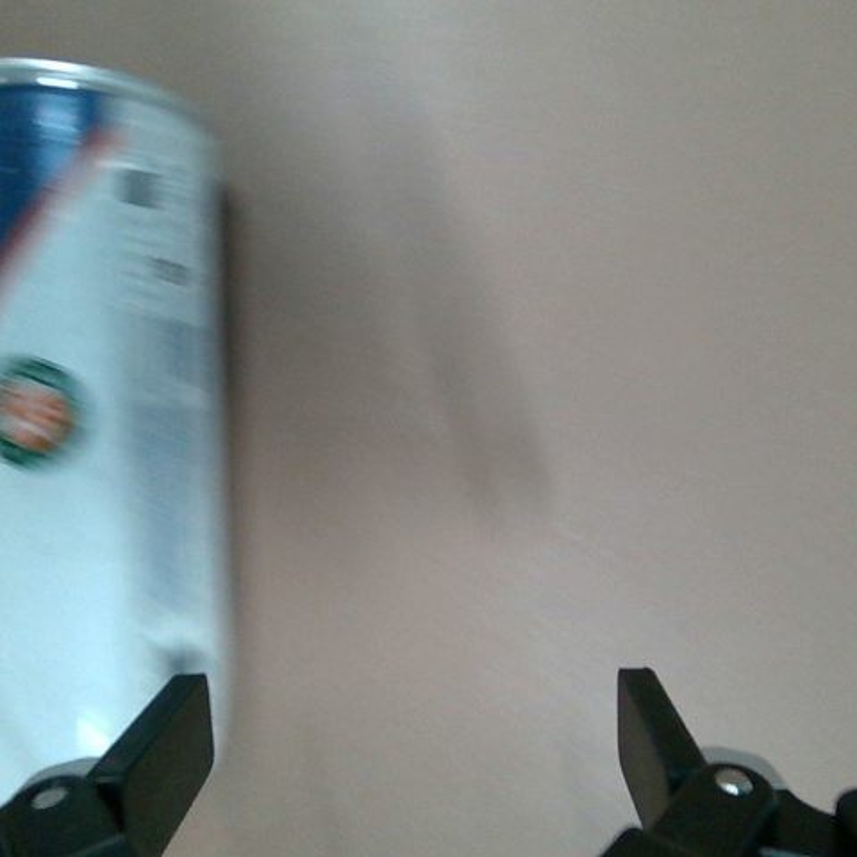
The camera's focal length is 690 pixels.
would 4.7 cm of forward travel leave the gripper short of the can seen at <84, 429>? Nope.
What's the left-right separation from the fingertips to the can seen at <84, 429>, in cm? 9.3 cm to the left.
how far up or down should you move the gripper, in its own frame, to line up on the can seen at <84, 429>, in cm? 5.7 cm up.
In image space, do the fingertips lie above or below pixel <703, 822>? Above.
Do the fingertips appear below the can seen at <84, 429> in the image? Yep.
